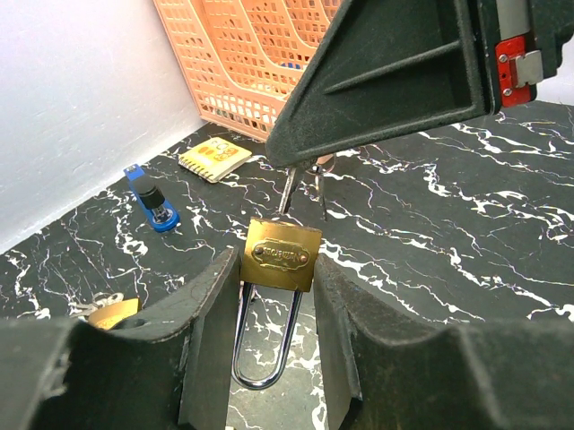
Of the point at (515, 175) and the point at (459, 250), the camera is closer to the point at (459, 250).
Looking through the camera, the point at (135, 305) is about 37.3 centimetres away.
From where the picture was taken, the point at (46, 275) is about 45.6 centimetres away.
By my estimate, the point at (528, 87) is 10.6 centimetres from the camera.
The point at (195, 87) sits 63.7 centimetres from the camera.
From the viewpoint of this photo, the point at (80, 107) is 53.3 centimetres away.
